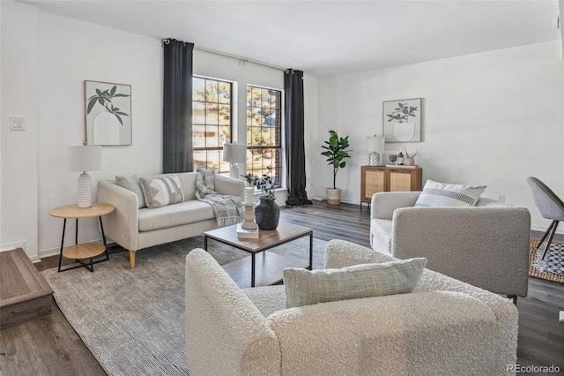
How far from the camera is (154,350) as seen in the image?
6.45 ft

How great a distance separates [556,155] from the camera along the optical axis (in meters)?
4.57

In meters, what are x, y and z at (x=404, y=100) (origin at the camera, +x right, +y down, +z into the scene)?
(2.09, -1.49, 5.88)

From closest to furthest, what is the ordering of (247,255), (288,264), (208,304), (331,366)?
(331,366)
(208,304)
(288,264)
(247,255)

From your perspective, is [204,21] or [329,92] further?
[329,92]

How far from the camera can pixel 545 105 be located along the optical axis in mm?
4617

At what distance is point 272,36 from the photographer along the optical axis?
432 cm

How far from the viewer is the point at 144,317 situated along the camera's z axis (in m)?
2.34

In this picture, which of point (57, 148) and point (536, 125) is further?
point (536, 125)

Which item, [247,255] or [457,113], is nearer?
[247,255]

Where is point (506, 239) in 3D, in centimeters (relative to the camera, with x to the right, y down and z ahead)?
(144, 33, 223)

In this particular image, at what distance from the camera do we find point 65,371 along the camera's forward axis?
180cm

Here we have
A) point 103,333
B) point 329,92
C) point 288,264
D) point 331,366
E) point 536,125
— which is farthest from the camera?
point 329,92

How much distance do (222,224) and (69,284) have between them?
1.56m

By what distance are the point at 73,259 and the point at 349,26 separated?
152 inches

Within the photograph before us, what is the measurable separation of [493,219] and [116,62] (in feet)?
13.5

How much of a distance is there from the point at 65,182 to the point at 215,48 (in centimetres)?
264

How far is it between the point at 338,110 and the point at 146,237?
15.2ft

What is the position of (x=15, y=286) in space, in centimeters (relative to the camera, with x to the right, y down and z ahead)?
(-191, 70, 248)

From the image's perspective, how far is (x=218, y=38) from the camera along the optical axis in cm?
441

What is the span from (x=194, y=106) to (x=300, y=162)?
7.81ft

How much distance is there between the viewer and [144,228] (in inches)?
131

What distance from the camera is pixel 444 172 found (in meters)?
5.57
